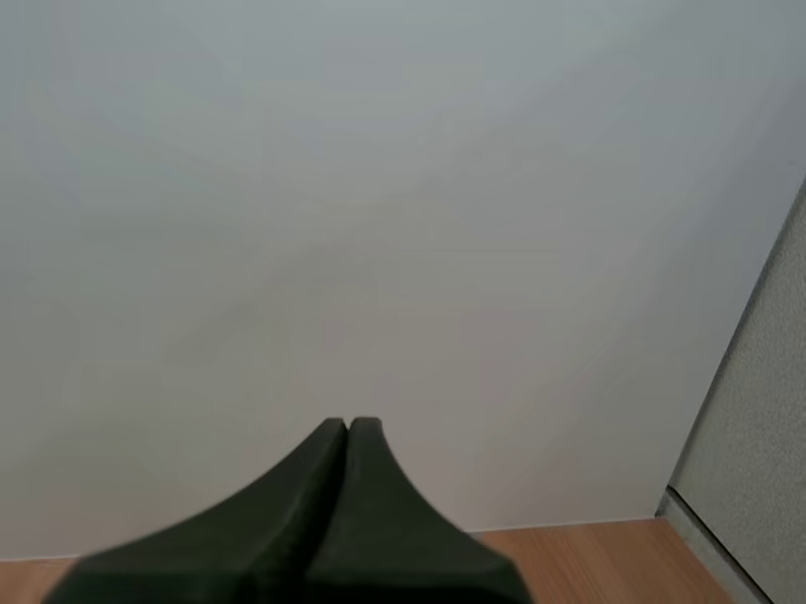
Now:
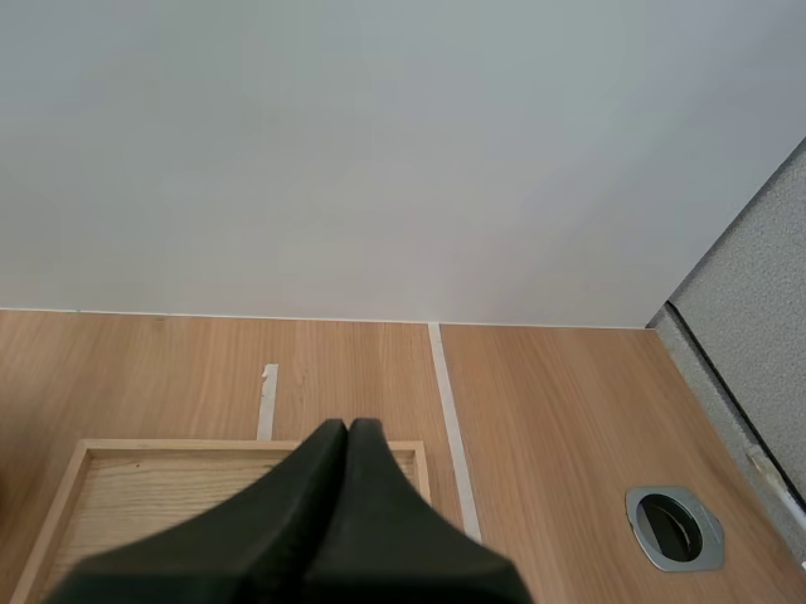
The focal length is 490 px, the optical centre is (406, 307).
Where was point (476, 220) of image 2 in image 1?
[472, 434]
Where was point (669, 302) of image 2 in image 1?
[670, 487]
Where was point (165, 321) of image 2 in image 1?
hidden
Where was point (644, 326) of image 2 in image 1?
[653, 515]
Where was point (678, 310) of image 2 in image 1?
[680, 494]
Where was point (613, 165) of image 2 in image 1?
[580, 376]
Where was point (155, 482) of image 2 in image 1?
out of view
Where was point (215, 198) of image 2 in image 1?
[244, 438]
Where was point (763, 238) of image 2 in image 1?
[730, 423]
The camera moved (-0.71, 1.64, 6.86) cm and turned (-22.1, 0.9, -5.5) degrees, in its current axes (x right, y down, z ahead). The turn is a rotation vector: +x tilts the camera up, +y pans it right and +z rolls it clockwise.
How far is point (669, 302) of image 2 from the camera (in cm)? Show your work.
Same point in image 1: (670, 487)
Lens distortion: small
With the camera's turn undone = (670, 487) rotated by (22.1, -0.9, 5.5) degrees = (634, 312)
Parallax in x = 634 - 669 = -35 px
Pixels from centre = 634 - 406 = 228 px
Depth = (focal length * move right - pixels from centre * move ahead) / parallax = (490 * (-0.71) - 228 * 6.86) / (-35) = (-347.9 - 1564.08) / (-35) = -1911.98 / (-35) = 54.6 cm
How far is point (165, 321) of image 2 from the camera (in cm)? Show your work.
Same point in image 1: hidden, so can't triangulate
Depth by eye: about 47.4 cm
